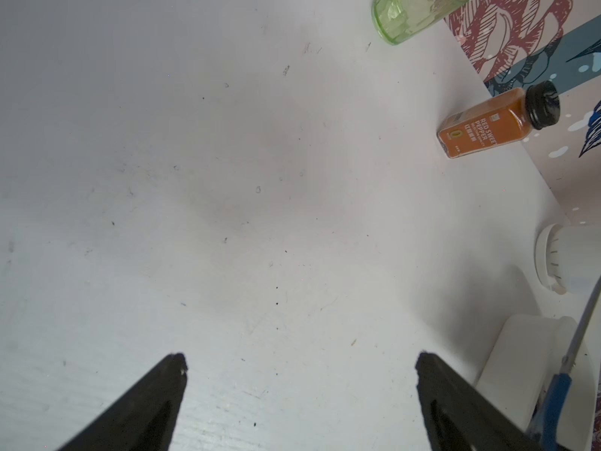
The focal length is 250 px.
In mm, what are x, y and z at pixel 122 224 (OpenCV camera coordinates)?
(-119, -1, 170)

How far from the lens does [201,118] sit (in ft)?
0.643

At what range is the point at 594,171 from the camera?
0.473 m

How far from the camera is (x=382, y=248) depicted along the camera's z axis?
0.905 feet

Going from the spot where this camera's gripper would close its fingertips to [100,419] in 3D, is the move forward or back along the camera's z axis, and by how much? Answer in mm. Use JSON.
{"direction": "back", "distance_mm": 31}

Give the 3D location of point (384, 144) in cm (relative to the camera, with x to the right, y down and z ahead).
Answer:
(9.5, -8.6, 28.5)

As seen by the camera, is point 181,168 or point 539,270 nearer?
point 181,168

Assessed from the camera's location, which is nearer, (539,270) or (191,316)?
(191,316)

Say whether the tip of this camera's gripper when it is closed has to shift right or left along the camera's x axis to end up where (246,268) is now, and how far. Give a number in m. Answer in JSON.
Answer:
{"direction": "left", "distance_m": 0.044}

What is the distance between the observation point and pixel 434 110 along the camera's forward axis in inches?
12.97

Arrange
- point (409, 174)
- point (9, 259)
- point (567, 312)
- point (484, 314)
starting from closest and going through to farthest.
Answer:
point (9, 259) < point (409, 174) < point (484, 314) < point (567, 312)

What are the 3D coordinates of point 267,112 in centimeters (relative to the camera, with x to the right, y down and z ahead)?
(-2.9, -9.3, 22.1)

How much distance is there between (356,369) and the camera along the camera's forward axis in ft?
0.831

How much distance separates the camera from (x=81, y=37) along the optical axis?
0.164m

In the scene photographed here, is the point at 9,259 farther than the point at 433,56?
No

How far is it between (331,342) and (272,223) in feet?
0.395

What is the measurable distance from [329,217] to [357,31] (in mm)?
198

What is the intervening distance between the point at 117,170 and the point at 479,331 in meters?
0.450

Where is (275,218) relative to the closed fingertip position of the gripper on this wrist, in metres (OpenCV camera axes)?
(-0.022, -0.054, 0.124)

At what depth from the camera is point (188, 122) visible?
19.1 cm

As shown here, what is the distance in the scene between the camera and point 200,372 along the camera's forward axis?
7.43 inches

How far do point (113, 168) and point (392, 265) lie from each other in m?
0.265

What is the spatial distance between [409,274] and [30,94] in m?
0.346

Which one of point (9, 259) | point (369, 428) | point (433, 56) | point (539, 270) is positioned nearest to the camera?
point (9, 259)

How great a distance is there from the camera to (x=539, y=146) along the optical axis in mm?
473

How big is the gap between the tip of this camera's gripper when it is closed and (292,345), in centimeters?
13.7

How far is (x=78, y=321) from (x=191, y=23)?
0.701 ft
